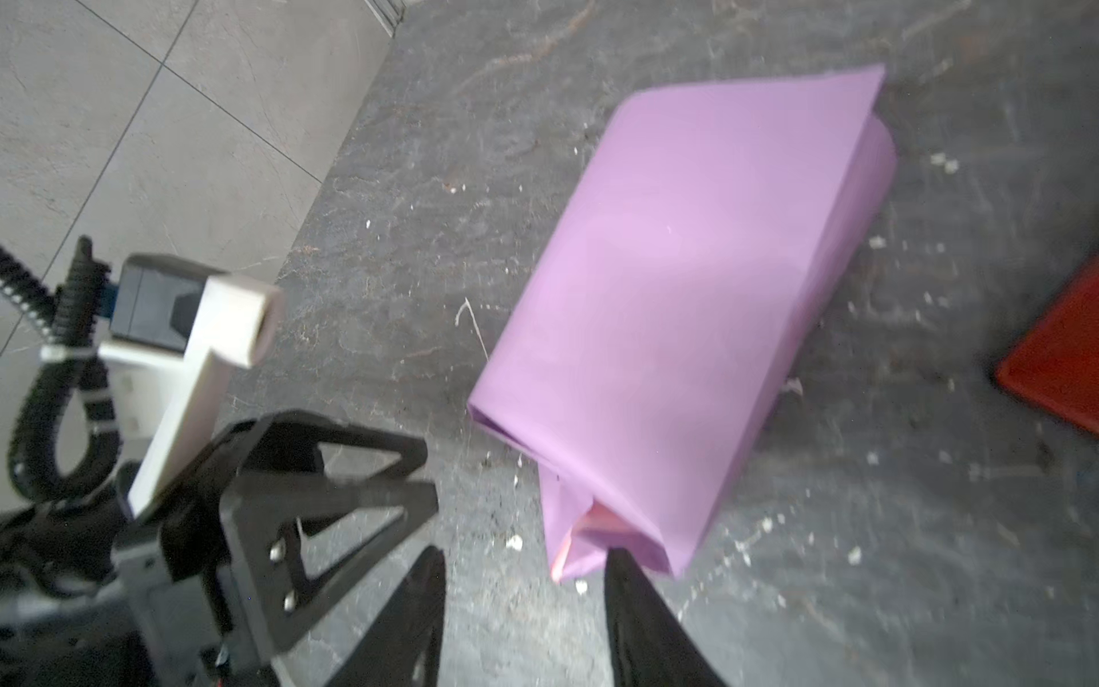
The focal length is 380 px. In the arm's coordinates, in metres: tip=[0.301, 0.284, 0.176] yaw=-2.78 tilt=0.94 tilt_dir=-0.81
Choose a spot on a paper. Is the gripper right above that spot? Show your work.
Paper: pixel (730, 192)
Where the gripper would land: (651, 528)
Gap right in the picture ≈ 0.070 m
Gap up in the picture ≈ 0.140 m
Picture right, in the arm's axes = (cos(yaw), sin(yaw)) = (cos(-2.78), sin(-2.78)) = (-0.935, -0.354)
Picture up, in the arm's axes = (-sin(yaw), cos(yaw)) = (0.354, -0.935)
Move = gap right × picture right + gap up × picture up = 0.070 × (-0.935, -0.354) + 0.140 × (0.354, -0.935) = (-0.016, -0.156) m
New position = tip + move = (0.301, 0.284) + (-0.016, -0.156) = (0.285, 0.128) m
Distance to move = √((-0.016)² + (-0.156)²) = 0.157 m
Lined up (within 0.02 m)? 0.157 ≥ 0.02, so no
